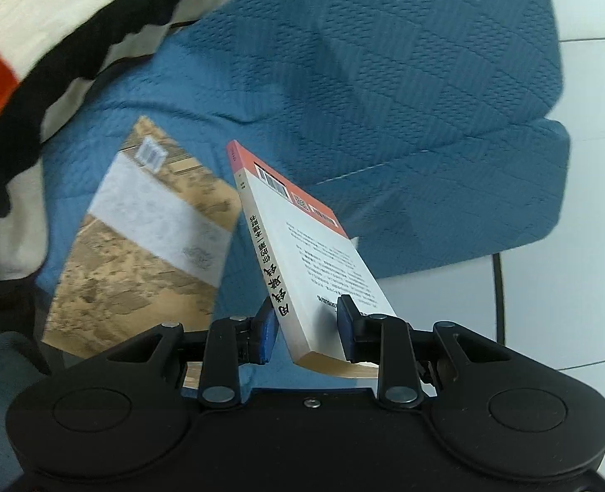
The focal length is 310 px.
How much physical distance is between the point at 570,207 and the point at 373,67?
73.0 centimetres

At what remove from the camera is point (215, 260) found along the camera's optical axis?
387 mm

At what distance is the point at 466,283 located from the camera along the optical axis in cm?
76.0

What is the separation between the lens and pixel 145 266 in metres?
0.299

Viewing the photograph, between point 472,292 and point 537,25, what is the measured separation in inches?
25.91

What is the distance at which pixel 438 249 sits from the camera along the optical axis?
67.4 centimetres

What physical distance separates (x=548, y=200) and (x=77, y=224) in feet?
2.509

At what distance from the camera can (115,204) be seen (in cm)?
27.5

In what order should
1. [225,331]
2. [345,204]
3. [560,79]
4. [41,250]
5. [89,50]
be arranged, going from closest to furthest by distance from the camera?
[225,331] → [89,50] → [41,250] → [560,79] → [345,204]

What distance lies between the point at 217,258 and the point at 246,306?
0.289ft

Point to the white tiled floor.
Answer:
[596,224]

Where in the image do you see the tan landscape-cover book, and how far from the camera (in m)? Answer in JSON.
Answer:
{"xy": [146, 242], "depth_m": 0.304}

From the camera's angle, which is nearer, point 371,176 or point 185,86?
point 185,86

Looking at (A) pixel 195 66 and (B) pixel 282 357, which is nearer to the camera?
(A) pixel 195 66

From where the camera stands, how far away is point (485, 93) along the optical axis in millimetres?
375

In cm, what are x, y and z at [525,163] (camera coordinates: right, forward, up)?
(38.3, 42.7, 13.7)

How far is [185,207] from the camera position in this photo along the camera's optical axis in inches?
13.97

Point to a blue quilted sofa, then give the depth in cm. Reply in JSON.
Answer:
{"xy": [417, 102], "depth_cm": 41.7}

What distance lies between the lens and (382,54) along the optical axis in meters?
0.367

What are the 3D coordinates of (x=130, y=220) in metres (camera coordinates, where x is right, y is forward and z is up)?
(-0.178, 0.288, 0.024)
